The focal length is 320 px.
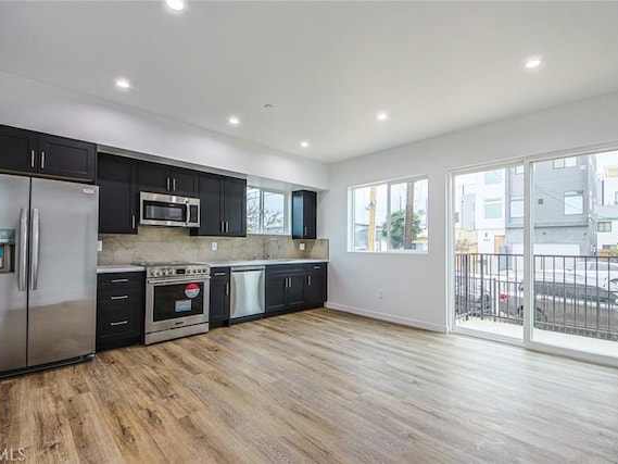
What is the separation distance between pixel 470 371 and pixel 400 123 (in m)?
2.89

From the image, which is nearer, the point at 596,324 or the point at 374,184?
the point at 596,324

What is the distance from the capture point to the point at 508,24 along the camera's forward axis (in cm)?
226

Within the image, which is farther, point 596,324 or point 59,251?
point 596,324

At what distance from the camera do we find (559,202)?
372cm

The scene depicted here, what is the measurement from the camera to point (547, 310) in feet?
12.7

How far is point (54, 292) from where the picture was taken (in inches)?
119

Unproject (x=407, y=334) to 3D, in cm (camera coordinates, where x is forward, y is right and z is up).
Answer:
(438, 133, -137)

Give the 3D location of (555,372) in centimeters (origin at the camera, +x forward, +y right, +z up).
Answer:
(310, 233, -132)

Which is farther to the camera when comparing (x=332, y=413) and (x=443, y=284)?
(x=443, y=284)

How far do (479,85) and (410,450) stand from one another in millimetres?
3102

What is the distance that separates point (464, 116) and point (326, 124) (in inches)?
64.8

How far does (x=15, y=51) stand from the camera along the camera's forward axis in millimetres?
2611

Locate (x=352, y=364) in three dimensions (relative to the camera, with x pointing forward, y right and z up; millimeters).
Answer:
(3242, 432, -1322)

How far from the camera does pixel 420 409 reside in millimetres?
2389

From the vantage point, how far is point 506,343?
3940mm

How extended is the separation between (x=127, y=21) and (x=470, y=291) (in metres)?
4.97

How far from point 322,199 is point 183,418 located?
15.3ft

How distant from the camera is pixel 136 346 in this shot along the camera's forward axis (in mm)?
3764

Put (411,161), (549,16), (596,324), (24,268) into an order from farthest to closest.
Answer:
(411,161) > (596,324) > (24,268) > (549,16)

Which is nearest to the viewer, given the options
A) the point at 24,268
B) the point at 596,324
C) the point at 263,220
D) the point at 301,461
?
the point at 301,461

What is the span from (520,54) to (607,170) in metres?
1.81

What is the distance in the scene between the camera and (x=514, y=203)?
406cm
